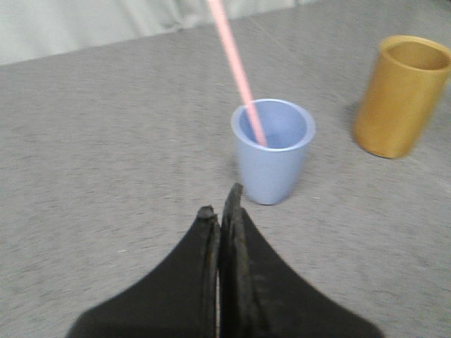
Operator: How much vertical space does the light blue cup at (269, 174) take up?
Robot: 107 millimetres.
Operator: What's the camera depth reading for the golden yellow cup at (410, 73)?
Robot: 369 millimetres.
